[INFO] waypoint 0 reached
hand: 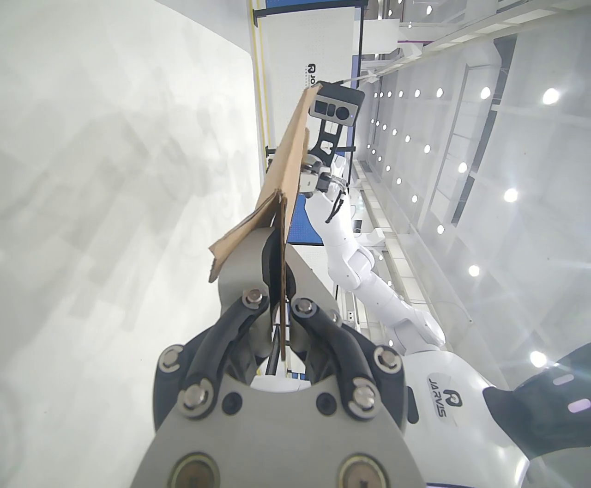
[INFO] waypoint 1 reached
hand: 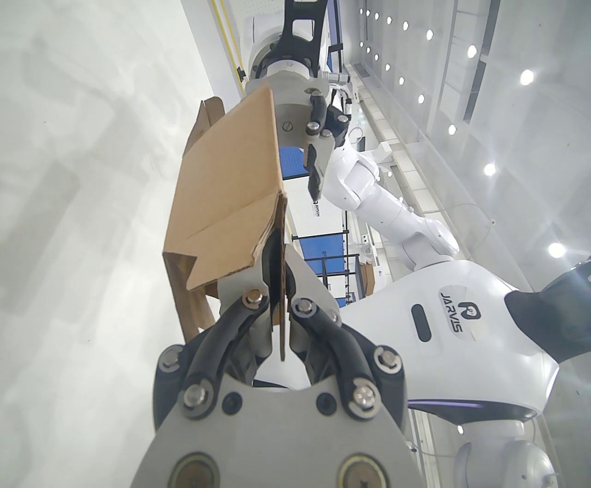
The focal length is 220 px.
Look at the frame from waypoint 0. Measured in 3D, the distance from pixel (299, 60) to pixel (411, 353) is 3.0 metres.
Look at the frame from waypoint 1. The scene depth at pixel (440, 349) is 0.4 metres.
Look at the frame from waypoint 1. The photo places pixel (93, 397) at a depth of 0.2 metres.
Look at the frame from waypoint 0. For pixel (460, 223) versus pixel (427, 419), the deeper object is pixel (460, 223).
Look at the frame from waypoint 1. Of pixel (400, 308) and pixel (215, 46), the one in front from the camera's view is pixel (400, 308).
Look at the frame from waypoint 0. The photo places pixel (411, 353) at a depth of 0.6 metres.
